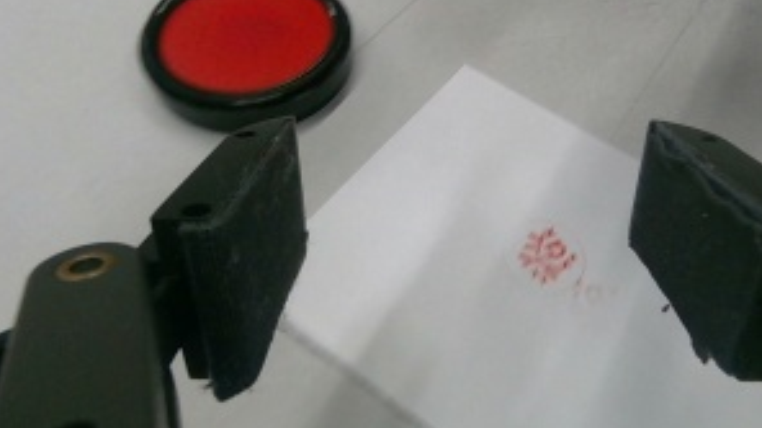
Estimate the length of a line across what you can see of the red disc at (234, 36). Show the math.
Physical span ≈ 5.7 cm
Opposite edges: (157, 44), (334, 26)
Span in the image = √((334 - 157)² + (44 - 26)²) = 178 px
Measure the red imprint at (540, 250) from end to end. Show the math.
Physical span ≈ 1.4 cm
Opposite edges: (529, 235), (559, 273)
Span in the image = √((559 - 529)² + (273 - 235)²) = 48 px
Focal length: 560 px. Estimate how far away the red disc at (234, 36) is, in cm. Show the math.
Distance = focal length · physical span / span in the image = 560 · 5.7 / 178 = 17.9 cm
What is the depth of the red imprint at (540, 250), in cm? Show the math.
Distance = focal length · physical span / span in the image = 560 · 1.4 / 48 = 16.3 cm
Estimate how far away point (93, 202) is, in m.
0.162
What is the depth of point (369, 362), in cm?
14.2
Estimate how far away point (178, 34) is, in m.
0.182
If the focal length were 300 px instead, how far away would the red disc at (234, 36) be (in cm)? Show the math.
Distance = focal length · physical span / span in the image = 300 · 5.7 / 178 = 9.6 cm
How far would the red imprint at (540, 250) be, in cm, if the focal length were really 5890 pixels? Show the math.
Distance = focal length · physical span / span in the image = 5890 · 1.4 / 48 = 171.8 cm
